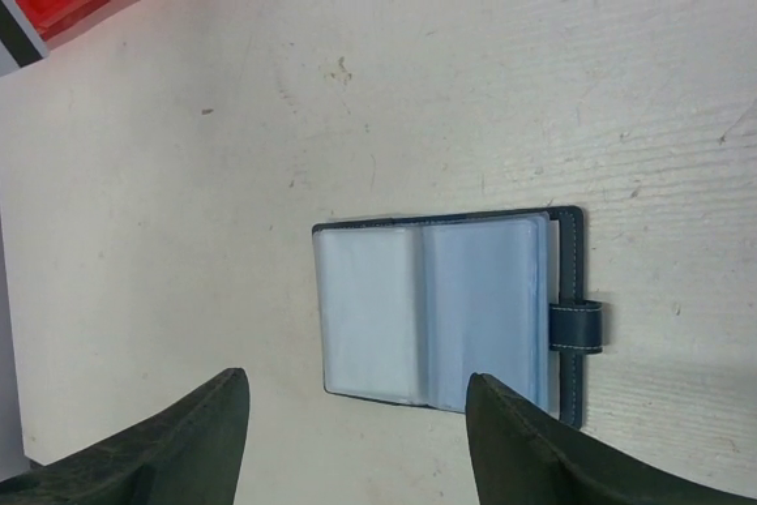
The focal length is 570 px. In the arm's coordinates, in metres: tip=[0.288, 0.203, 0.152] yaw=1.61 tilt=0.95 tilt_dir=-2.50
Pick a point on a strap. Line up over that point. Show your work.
Strap: at (572, 316)
Going straight down, the gripper lands at: (543, 321)
Error right in the image ≈ 0.012 m
Error up in the image ≈ 0.004 m
Image right, in the arm's axes = (cos(yaw), sin(yaw)) = (cos(1.61), sin(1.61)) = (-0.039, 0.999)
Image up, in the arm's axes = (-sin(yaw), cos(yaw)) = (-0.999, -0.039)
Move = error right × image right + error up × image up = 0.012 × (-0.039, 0.999) + 0.004 × (-0.999, -0.039) = (-0.004, 0.012) m
Target = tip + move = (0.288, 0.203) + (-0.004, 0.012) = (0.284, 0.215) m
Length of the move = √((-0.004)² + 0.012²) = 0.013 m
Lined up before moving (within 0.02 m)? 0.013 < 0.02, so yes
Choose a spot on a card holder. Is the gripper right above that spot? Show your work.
Card holder: at (453, 290)
Going straight down, the gripper lands at: (543, 321)
Error right in the image ≈ -0.049 m
Error up in the image ≈ 0.011 m
Image right, in the arm's axes = (cos(yaw), sin(yaw)) = (cos(1.61), sin(1.61)) = (-0.039, 0.999)
Image up, in the arm's axes = (-sin(yaw), cos(yaw)) = (-0.999, -0.039)
Move = error right × image right + error up × image up = -0.049 × (-0.039, 0.999) + 0.011 × (-0.999, -0.039) = (-0.009, -0.049) m
Target = tip + move = (0.288, 0.203) + (-0.009, -0.049) = (0.279, 0.154) m
Length of the move = √((-0.009)² + (-0.049)²) = 0.050 m
Lined up (within 0.02 m)? 0.050 ≥ 0.02, so no
